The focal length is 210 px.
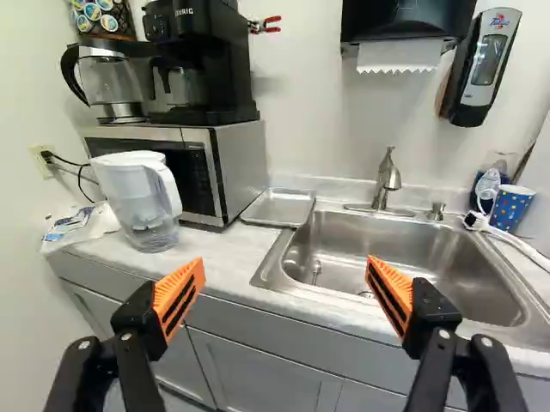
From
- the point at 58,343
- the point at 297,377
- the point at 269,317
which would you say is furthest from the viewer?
the point at 58,343

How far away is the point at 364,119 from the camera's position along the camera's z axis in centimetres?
75.6

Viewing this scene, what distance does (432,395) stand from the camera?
7.8 cm

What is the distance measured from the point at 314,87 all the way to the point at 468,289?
83.3 cm

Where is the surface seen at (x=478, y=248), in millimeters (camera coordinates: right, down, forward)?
(561, 99, 581)

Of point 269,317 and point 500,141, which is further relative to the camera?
point 500,141

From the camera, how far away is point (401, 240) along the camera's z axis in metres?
0.745

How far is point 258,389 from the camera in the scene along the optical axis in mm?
654

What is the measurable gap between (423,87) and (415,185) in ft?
1.095

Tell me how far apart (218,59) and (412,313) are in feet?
2.397

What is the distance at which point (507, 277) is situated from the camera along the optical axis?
47.1 cm

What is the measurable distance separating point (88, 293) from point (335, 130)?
1080mm

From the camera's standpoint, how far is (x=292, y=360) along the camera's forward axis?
0.509m

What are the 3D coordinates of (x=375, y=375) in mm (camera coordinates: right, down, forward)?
(204, 361, 451)

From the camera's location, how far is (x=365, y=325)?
1.265 feet

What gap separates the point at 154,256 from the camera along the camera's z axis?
0.566m

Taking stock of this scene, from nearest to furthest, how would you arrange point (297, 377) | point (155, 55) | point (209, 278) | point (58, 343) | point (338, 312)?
point (338, 312) → point (209, 278) → point (297, 377) → point (155, 55) → point (58, 343)

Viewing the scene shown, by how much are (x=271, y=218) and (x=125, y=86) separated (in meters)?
0.627

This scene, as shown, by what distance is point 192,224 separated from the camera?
2.334ft

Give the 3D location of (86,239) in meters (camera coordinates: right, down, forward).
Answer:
(-0.609, 0.079, 0.620)

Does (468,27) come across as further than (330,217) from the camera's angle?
No

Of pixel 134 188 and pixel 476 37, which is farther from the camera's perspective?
pixel 476 37

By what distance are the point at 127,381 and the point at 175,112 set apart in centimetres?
67.5
